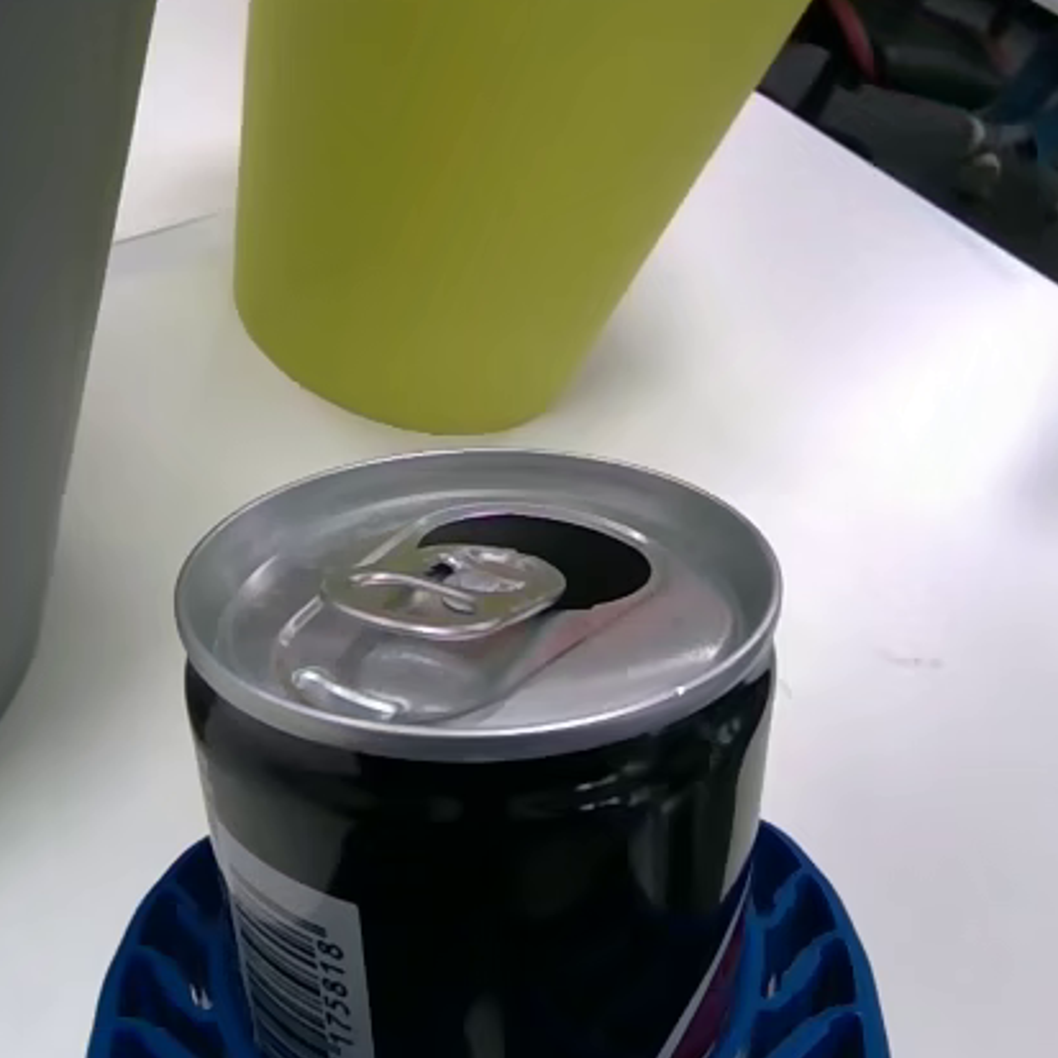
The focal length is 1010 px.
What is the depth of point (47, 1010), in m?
0.228
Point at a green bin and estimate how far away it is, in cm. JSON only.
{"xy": [508, 60], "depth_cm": 28.3}
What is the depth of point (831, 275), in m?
0.621
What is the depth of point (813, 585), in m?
0.414
